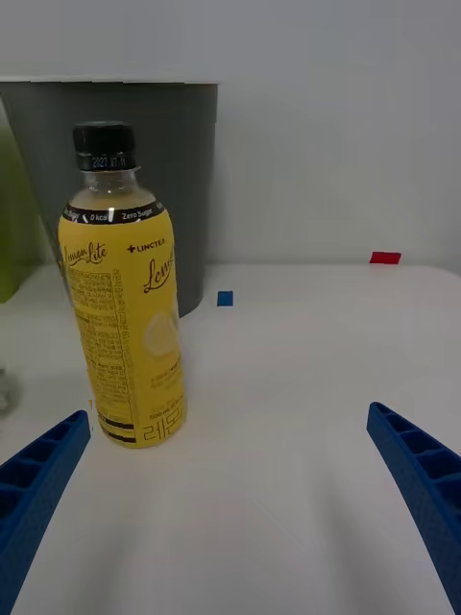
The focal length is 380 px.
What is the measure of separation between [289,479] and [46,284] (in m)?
0.391

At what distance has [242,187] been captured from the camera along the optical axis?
489 millimetres

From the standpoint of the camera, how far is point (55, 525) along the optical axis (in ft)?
0.721

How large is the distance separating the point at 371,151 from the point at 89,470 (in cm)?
46.6

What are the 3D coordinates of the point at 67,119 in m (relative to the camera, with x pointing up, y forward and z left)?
(0.142, 0.282, 0.122)

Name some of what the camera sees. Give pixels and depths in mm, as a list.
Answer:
- yellow-orange plastic bottle (124, 298): 204 mm
- gray bin (173, 144): 314 mm

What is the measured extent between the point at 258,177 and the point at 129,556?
1.386 ft

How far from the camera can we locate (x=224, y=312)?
43.4 cm

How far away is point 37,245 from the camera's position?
51.4 cm

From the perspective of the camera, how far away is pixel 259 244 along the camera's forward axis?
0.536m

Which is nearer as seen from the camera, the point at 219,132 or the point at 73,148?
the point at 73,148

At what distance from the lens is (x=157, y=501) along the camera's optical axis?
0.235 metres

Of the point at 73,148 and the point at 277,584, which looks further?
the point at 73,148

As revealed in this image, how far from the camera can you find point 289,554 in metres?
0.208

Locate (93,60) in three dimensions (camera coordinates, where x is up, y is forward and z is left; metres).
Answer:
(0.266, 0.399, 0.145)

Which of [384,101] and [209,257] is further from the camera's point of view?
[209,257]

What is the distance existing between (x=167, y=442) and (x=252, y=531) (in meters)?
0.086

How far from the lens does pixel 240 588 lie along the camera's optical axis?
7.63 inches
